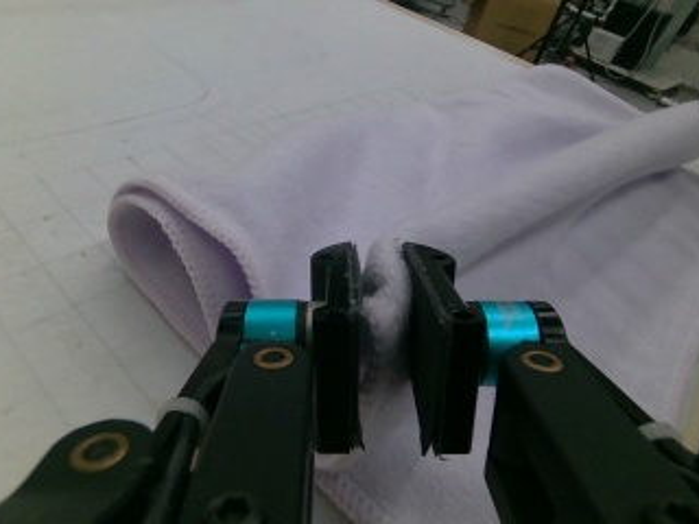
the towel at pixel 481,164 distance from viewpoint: 26.2 cm
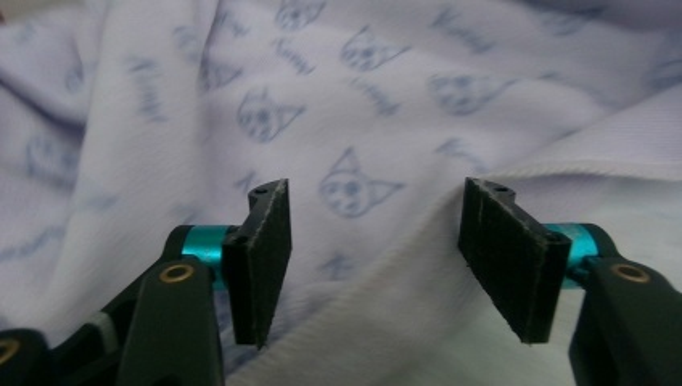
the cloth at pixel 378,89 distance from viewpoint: 16.4 cm
